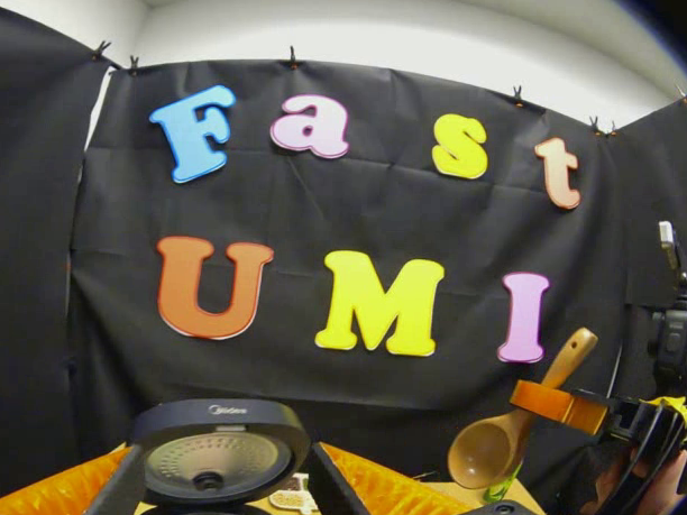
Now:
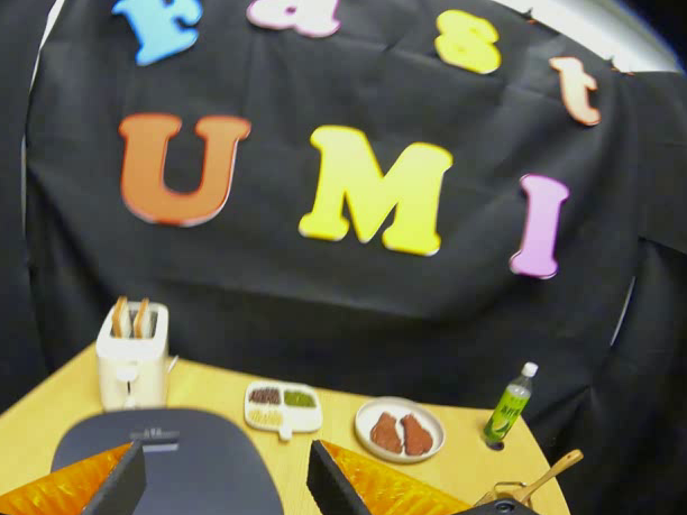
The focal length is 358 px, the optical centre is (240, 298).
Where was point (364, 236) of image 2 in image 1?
[370, 345]
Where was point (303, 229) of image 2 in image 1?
[319, 342]
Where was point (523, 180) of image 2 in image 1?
[507, 279]
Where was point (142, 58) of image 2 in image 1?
[177, 177]
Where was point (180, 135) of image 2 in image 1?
[212, 258]
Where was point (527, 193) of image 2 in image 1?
[510, 290]
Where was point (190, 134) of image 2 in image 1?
[221, 257]
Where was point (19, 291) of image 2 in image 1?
[57, 384]
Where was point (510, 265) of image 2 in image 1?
[498, 355]
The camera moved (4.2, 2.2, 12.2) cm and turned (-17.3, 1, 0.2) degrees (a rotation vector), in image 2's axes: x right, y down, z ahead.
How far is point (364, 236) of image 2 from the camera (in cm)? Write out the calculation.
In image 1: (370, 345)
Lens distortion: too large to triangulate
Estimated depth ≈ 73.7 cm
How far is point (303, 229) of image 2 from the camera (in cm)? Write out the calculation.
In image 1: (319, 342)
Lens distortion: too large to triangulate
Estimated depth ≈ 75.1 cm
